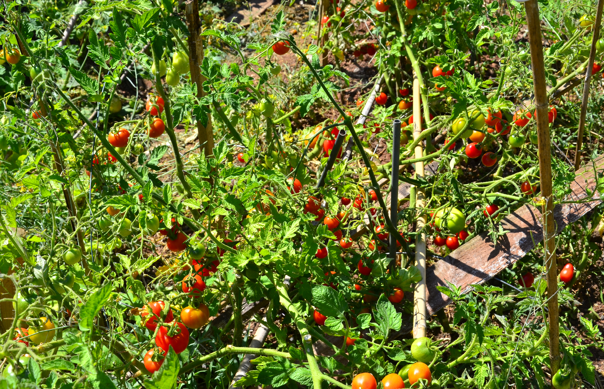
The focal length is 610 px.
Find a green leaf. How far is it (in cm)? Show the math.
Location: (93, 307)
Edges: (80, 329), (109, 282)
Span in pixels = sqrt((109 - 80)**2 + (329 - 282)**2) = 55 px
Actual span ~ 7.7 cm
Distance = focal length * actual span / span in pixels = 610 * 7.7 / 55 = 85.4 cm
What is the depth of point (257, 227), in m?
1.175
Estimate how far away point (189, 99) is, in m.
1.227
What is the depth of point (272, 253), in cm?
115.8
